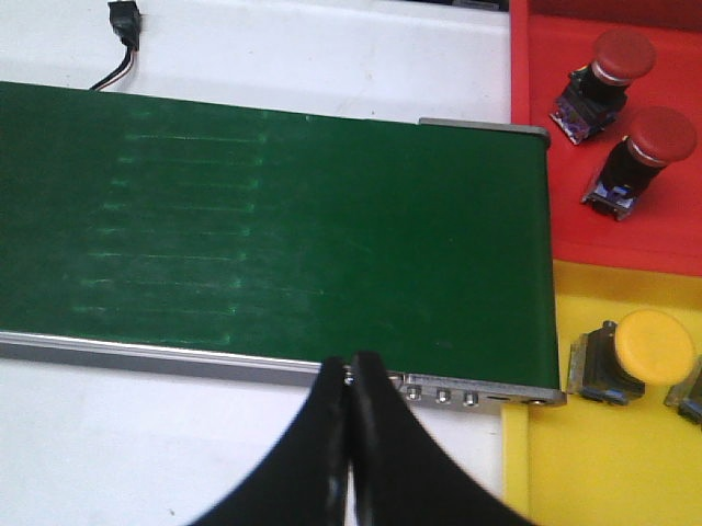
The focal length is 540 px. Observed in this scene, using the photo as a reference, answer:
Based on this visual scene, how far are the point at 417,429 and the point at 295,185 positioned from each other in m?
0.233

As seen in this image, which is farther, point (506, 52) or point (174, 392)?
point (506, 52)

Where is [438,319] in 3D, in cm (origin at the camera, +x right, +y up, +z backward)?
(4.6, -3.5, -27.6)

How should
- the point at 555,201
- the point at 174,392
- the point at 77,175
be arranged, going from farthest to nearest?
the point at 555,201 → the point at 174,392 → the point at 77,175

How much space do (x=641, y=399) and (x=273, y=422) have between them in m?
0.220

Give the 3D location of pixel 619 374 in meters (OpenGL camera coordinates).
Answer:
(0.145, -0.066, -0.291)

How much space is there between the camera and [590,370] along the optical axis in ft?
1.007

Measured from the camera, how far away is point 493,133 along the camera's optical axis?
32.1 centimetres

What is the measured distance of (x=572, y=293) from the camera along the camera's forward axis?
351 millimetres

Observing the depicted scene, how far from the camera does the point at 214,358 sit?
267 mm

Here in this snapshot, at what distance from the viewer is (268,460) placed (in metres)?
0.076

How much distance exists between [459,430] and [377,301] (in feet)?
0.336

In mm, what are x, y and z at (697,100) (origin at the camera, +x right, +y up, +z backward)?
(270, 116, -420)

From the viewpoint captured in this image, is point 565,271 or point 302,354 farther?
point 565,271

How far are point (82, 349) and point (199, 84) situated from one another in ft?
0.753

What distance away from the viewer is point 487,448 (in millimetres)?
316

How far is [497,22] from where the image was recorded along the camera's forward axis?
0.450 m

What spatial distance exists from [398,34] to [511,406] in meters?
0.303

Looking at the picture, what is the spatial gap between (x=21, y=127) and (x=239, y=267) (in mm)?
156

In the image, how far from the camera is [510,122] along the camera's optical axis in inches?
16.27

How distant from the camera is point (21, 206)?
0.964 ft

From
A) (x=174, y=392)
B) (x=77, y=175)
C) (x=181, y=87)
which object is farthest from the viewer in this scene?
(x=181, y=87)

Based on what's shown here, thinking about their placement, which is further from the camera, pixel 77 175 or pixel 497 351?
pixel 77 175
